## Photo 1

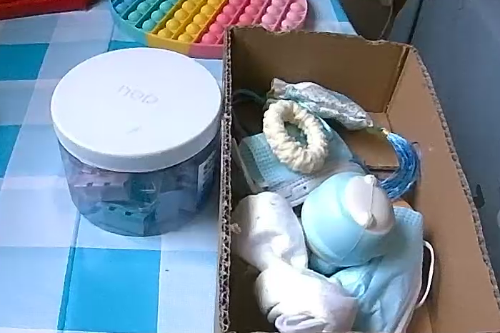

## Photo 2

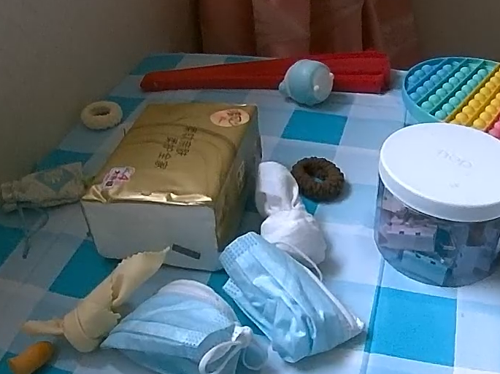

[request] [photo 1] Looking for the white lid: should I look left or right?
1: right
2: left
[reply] 2
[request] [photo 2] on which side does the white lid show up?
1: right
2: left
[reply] 1
